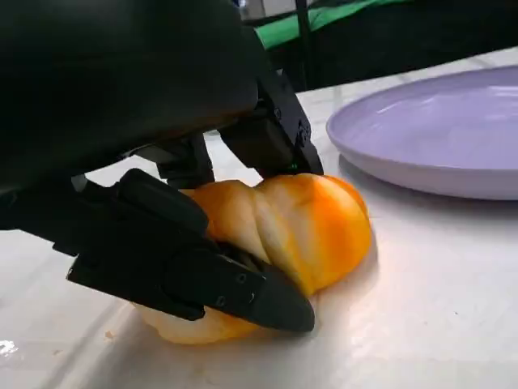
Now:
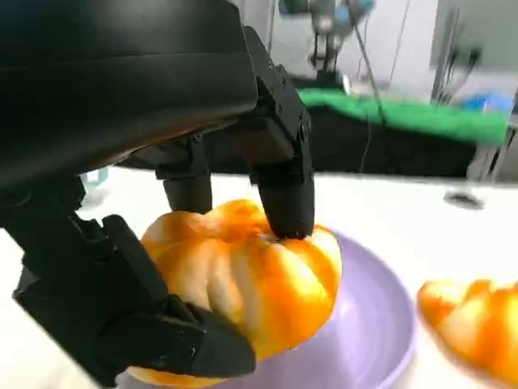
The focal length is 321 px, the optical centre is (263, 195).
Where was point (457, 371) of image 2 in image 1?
out of view
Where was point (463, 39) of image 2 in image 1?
out of view
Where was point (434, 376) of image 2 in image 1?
out of view
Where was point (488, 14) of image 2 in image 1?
out of view
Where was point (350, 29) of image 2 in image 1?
out of view
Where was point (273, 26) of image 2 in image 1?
out of view
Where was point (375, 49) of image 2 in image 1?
out of view
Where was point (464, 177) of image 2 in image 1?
out of view
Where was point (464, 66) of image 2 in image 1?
out of view
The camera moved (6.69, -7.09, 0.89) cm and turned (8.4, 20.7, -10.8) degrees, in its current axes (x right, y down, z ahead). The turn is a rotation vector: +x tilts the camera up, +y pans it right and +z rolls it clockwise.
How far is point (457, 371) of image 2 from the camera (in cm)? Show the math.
Match in image 1: out of view, so can't triangulate
Estimated depth ≈ 19.0 cm
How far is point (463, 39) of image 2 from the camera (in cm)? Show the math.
Match in image 1: out of view, so can't triangulate
Estimated depth ≈ 107.1 cm
